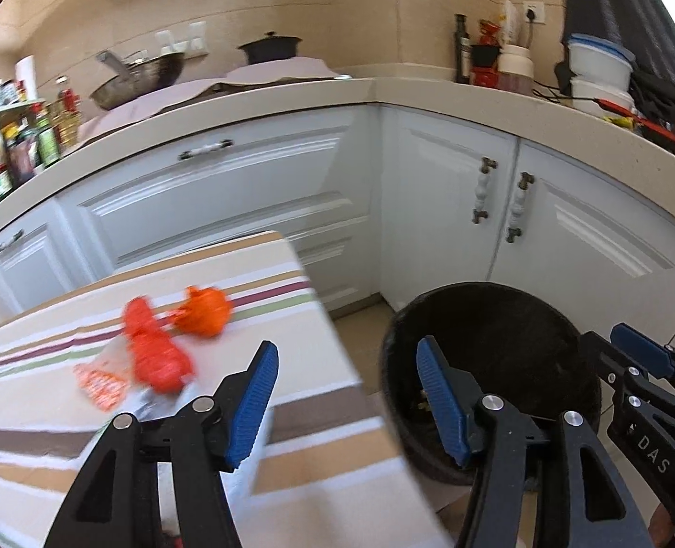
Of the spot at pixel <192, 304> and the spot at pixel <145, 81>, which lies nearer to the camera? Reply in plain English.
The nearer one is the spot at pixel <192, 304>.

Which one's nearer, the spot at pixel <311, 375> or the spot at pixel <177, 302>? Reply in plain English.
The spot at pixel <311, 375>.

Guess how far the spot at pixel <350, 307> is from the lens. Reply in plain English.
1013 mm, roughly.

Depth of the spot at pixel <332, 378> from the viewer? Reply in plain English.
About 201 mm from the camera.

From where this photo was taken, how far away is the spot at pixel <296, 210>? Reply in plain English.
Depth: 717 mm.

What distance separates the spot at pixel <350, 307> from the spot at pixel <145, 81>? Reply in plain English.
About 965 mm apart.

